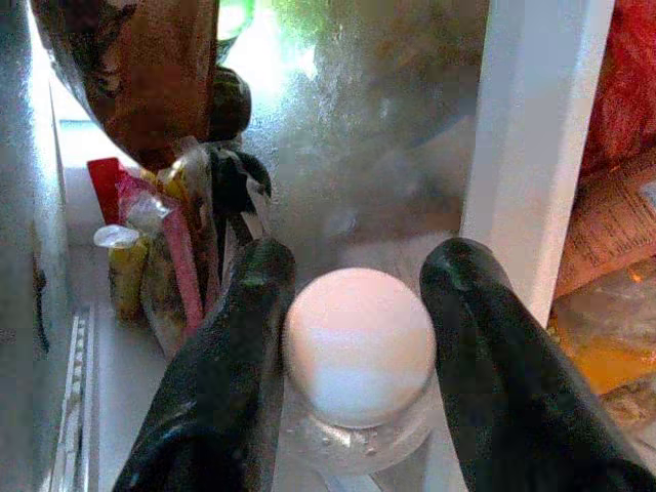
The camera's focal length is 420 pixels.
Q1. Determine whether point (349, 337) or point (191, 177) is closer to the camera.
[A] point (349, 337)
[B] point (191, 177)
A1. [A] point (349, 337)

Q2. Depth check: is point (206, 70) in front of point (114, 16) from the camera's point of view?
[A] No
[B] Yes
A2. [A] No

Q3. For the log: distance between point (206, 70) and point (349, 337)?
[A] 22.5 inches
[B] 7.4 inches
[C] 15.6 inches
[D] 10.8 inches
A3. [D] 10.8 inches

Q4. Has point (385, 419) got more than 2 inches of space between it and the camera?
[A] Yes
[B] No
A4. [A] Yes

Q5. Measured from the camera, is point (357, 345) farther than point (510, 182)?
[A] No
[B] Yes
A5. [A] No

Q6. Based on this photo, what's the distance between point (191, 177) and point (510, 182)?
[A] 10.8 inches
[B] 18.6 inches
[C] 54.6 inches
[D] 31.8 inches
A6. [A] 10.8 inches

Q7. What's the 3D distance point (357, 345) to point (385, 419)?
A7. 0.6 inches

